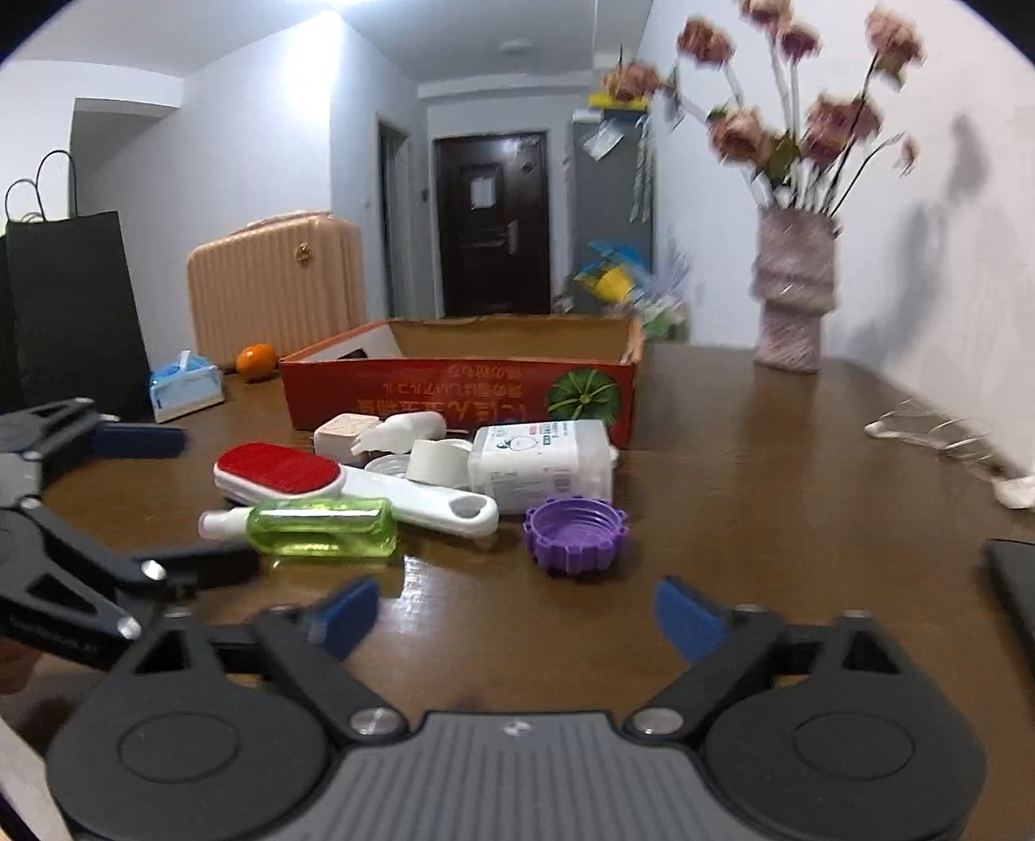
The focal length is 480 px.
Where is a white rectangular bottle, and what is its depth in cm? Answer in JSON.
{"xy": [544, 463], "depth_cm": 27.2}
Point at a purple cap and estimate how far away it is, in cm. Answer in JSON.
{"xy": [576, 534], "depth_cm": 25.4}
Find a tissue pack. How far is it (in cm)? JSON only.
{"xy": [185, 385], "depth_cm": 51.4}
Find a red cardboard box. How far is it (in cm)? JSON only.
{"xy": [453, 389], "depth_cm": 38.3}
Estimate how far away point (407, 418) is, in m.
0.338
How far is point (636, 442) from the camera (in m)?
0.391
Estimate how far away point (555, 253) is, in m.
4.518
